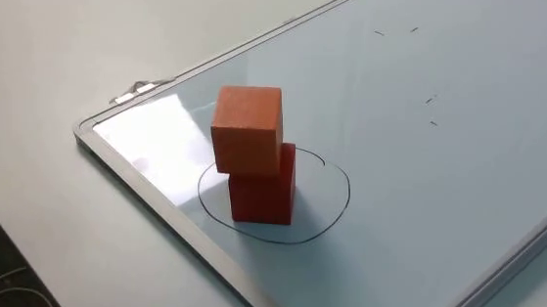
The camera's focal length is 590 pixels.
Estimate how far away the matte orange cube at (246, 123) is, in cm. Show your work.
True size: about 6.8 cm
Edges: (245, 174), (248, 87)
Apparent size = sqrt((248 - 245)^2 + (174 - 87)^2) = 87 px
Depth = focal length * true size / apparent size = 590 * 6.8 / 87 = 46.1 cm
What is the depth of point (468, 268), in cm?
47.6
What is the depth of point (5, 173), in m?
0.565
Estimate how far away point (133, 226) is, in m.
0.519
